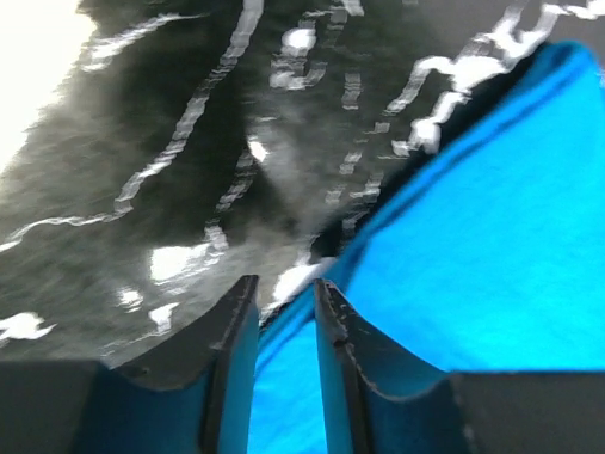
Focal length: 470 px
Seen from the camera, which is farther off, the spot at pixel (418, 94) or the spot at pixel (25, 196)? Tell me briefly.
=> The spot at pixel (418, 94) sits farther back.
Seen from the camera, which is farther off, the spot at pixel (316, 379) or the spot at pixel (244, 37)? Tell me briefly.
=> The spot at pixel (316, 379) sits farther back.
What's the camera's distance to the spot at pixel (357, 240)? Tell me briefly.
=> It's 17.2 centimeters away.
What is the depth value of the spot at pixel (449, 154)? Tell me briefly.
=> About 16.4 centimeters.
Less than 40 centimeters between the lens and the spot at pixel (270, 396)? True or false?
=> True.
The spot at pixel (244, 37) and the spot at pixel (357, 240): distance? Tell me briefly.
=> Roughly 7.9 centimeters.
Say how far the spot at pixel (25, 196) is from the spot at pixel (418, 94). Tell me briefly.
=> Looks like 12.9 centimeters.
